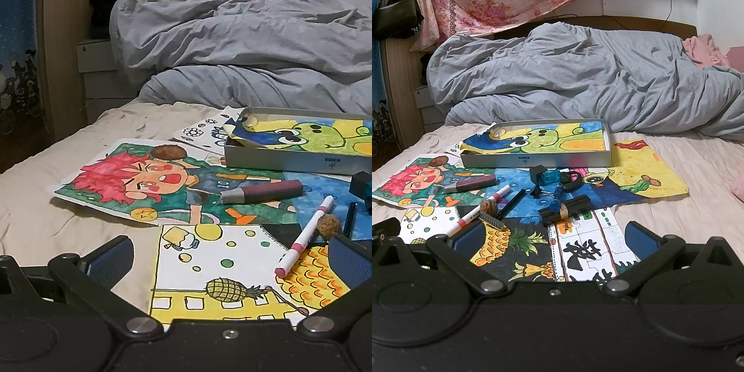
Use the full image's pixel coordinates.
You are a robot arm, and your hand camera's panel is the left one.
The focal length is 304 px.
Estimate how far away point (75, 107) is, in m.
1.077
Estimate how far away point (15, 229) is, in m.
0.302
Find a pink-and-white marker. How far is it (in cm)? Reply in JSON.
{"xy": [304, 234], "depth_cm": 30.4}
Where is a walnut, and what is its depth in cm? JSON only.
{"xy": [328, 225], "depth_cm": 30.3}
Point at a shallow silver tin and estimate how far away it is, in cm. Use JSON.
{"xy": [328, 166], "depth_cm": 45.3}
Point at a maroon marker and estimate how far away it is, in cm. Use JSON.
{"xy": [262, 192], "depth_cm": 39.1}
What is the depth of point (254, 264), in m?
0.281
